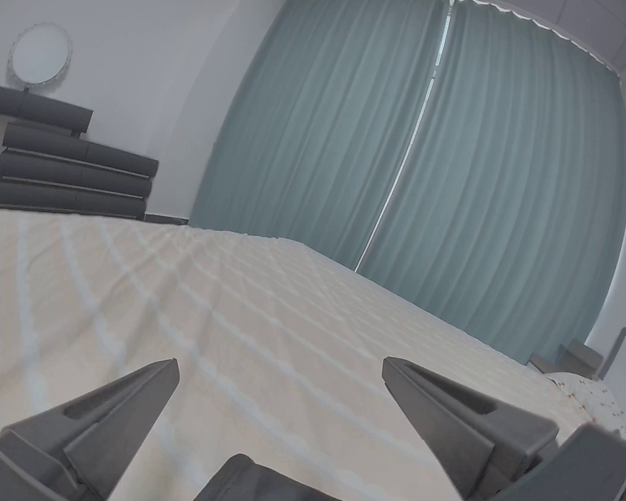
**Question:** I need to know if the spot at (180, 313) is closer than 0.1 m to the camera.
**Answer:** No

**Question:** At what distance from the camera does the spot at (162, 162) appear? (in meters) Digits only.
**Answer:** 1.50

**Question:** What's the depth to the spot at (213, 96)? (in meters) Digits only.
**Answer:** 1.59

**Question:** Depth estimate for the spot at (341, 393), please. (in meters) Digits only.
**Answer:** 0.24

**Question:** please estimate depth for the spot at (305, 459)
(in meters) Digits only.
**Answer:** 0.14

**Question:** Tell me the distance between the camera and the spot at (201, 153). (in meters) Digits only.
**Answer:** 1.76

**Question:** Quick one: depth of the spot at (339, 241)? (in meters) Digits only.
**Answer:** 1.48

